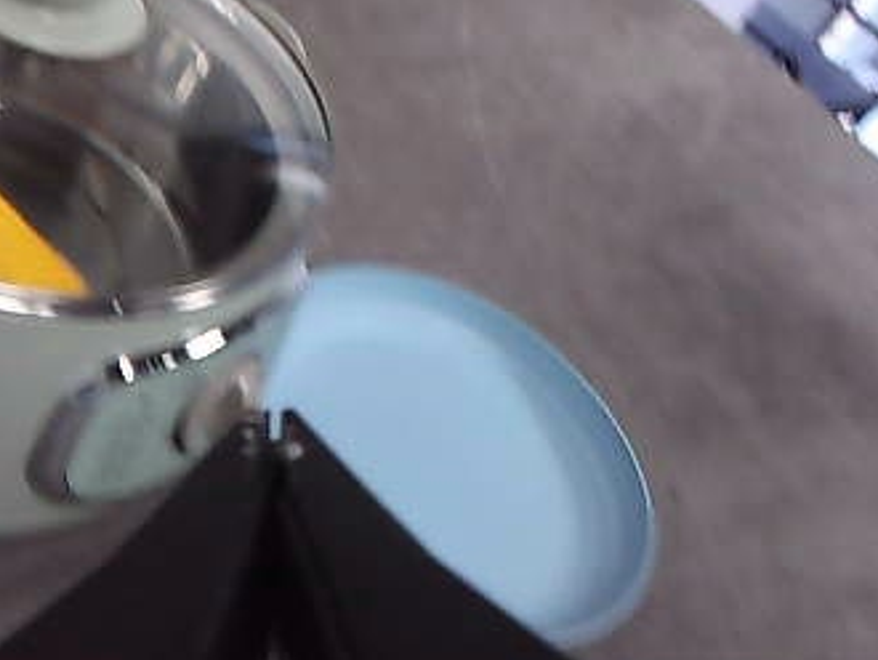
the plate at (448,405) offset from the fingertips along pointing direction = 38 centimetres
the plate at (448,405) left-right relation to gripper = right
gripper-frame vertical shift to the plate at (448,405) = 21 centimetres down
